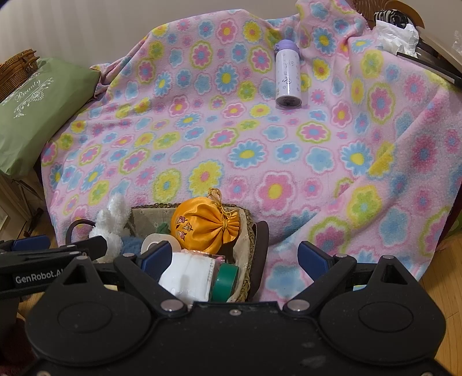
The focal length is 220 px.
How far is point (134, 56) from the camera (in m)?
0.507
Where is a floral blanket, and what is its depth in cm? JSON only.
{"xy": [231, 138], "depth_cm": 41.6}
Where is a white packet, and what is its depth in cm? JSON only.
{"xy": [188, 275], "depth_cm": 20.1}
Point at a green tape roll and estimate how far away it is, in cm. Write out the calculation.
Pixel: (226, 280)
Opposite edges: (213, 280), (235, 287)
Span in pixels = √((235 − 213)² + (287 − 280)²) = 23 px
True span ≈ 2.2 cm
Distance = focal length × true span ÷ span in pixels = 220 × 2.2 ÷ 23 = 21.0 cm
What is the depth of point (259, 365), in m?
0.033
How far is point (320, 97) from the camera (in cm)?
45.9
